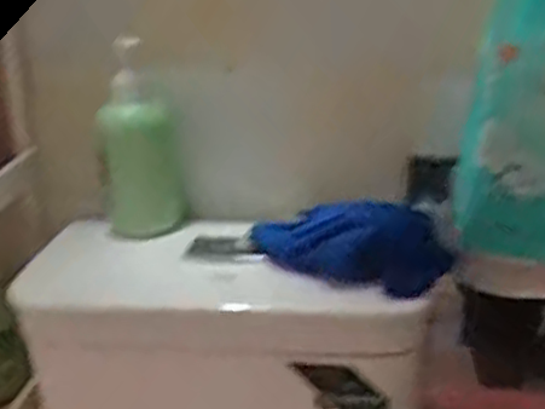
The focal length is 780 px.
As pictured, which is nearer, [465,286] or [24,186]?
[465,286]

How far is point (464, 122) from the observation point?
75.5 centimetres

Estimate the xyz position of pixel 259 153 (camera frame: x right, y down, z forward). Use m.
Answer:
(-0.015, -0.060, 0.918)

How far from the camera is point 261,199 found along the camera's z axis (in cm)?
94.5

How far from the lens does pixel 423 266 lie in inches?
27.04

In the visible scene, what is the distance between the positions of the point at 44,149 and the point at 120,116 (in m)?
0.135

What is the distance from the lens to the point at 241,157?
0.935 m

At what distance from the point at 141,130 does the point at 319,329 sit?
10.74 inches

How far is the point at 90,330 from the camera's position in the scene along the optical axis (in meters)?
0.697

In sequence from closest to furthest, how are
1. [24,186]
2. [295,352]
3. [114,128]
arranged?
[295,352], [114,128], [24,186]

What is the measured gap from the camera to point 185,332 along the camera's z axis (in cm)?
69.2

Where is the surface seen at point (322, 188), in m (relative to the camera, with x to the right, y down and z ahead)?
(0.057, -0.019, 0.899)

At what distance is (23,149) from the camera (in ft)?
2.841

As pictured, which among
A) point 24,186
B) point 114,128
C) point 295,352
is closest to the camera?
point 295,352

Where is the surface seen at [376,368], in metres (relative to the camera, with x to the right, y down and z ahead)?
(0.089, 0.141, 0.671)

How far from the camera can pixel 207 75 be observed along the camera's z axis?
2.964 ft

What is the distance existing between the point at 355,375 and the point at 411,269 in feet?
0.344

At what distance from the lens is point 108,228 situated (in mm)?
850

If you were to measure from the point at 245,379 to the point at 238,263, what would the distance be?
0.354ft

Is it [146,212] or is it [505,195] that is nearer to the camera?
[505,195]

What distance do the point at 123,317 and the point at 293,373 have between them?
15.6cm

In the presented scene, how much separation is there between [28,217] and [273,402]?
37.3 cm

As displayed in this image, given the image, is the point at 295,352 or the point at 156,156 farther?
the point at 156,156
